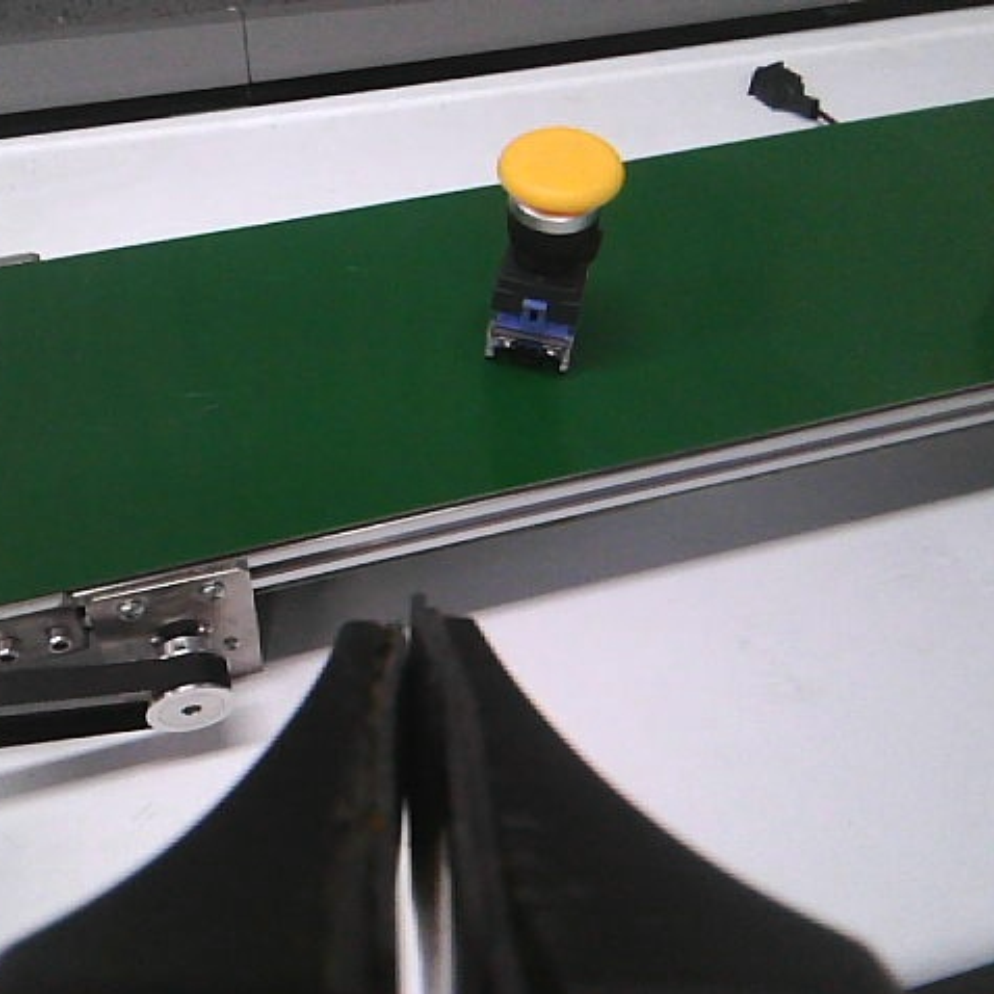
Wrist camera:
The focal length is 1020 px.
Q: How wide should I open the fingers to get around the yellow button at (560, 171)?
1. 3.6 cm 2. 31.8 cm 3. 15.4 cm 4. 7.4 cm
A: 1
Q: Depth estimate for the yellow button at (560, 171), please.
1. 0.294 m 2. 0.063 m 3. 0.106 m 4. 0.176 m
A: 1
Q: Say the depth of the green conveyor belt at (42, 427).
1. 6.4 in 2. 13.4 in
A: 2
